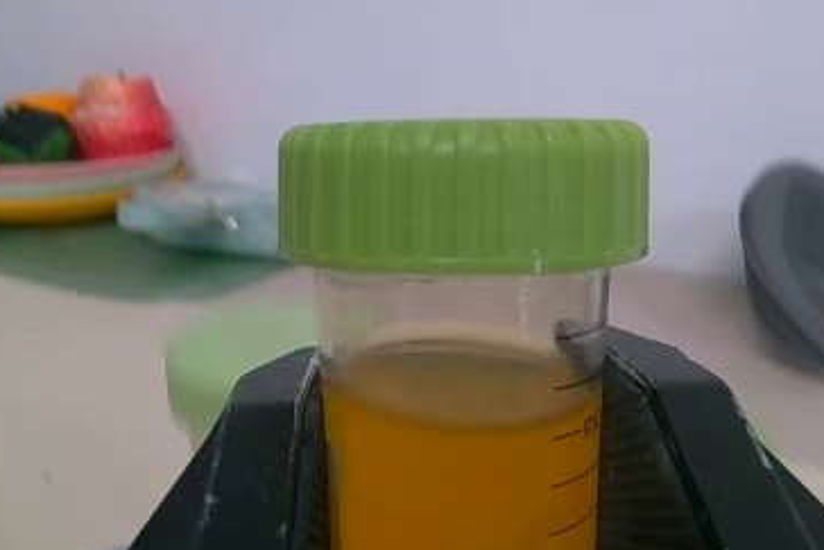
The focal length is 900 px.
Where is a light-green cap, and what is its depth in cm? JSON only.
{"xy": [485, 195], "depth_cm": 7.0}
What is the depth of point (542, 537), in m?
0.08
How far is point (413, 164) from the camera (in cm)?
7.1
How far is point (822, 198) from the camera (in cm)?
45.1
